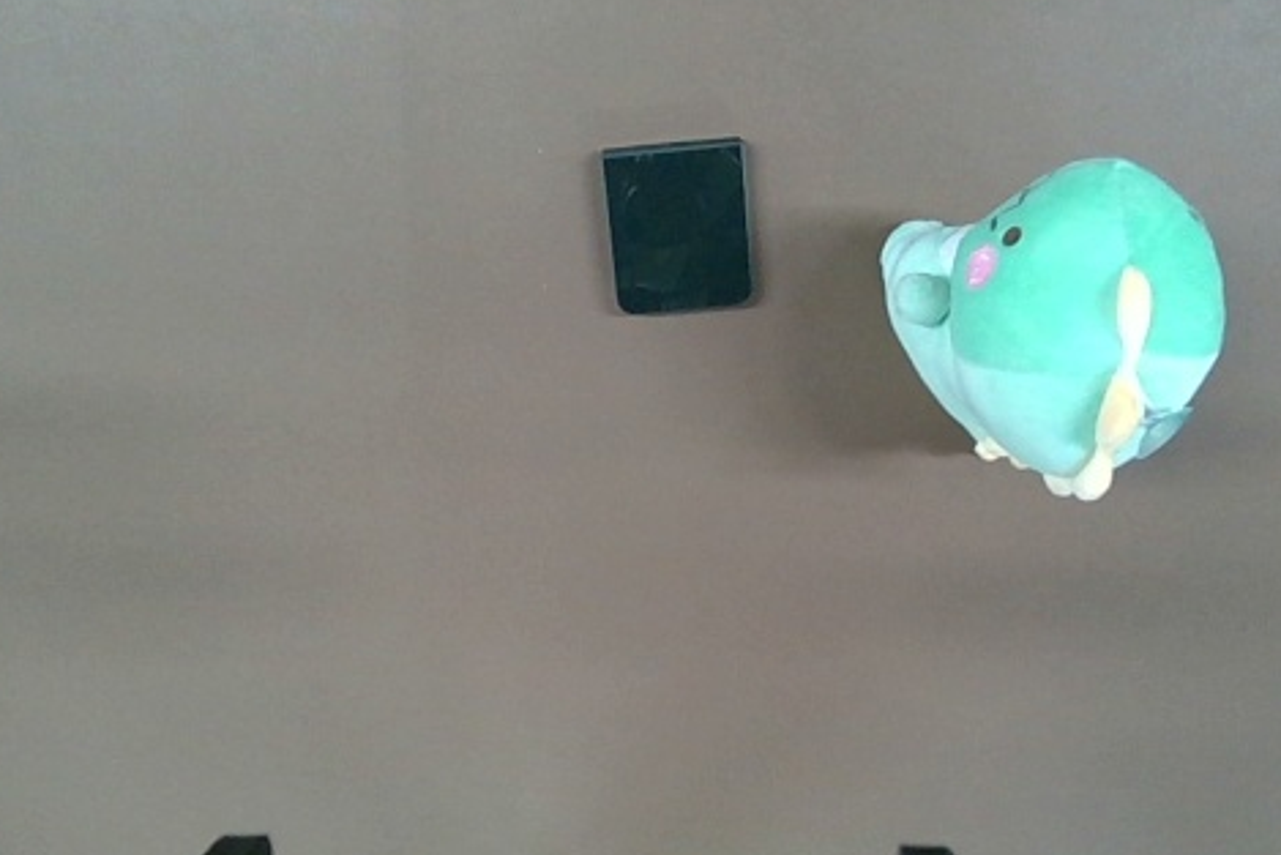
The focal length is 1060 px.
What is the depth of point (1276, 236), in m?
0.550
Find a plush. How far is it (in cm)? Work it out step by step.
Position in the image: (1061, 318)
Edges: (1019, 191), (1118, 466)
Apparent size = sqrt((1118 - 1019)^2 + (466 - 191)^2) = 292 px
True size: about 11.2 cm
Distance = focal length * true size / apparent size = 1060 * 11.2 / 292 = 40.7 cm
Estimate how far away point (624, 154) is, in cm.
54.1
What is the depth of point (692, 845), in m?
0.673
